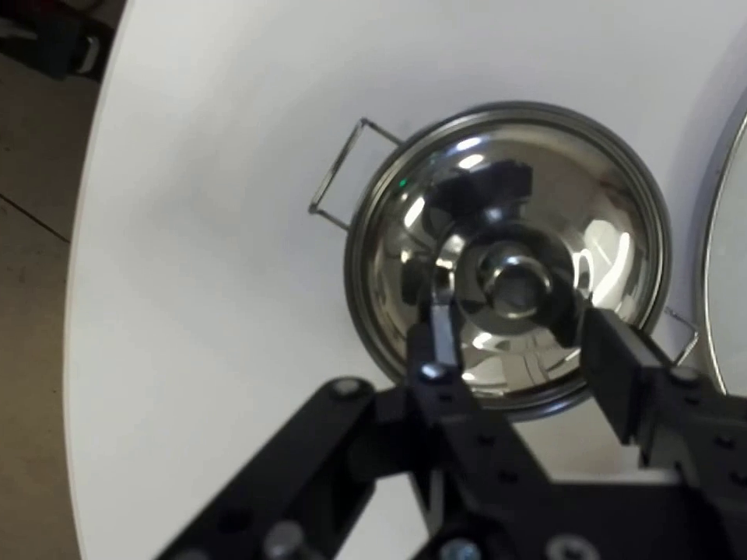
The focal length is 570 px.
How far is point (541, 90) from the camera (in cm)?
20.0
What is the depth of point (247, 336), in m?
0.221
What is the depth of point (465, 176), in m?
0.174
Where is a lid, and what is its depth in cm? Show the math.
Pixel: (513, 197)
Endpoints: (357, 207), (662, 298)
Span in pixels = sqrt((662 - 357)^2 + (298 - 207)^2) = 318 px
Physical span: about 10.3 cm
Depth = focal length * physical span / span in pixels = 570 * 10.3 / 318 = 18.5 cm
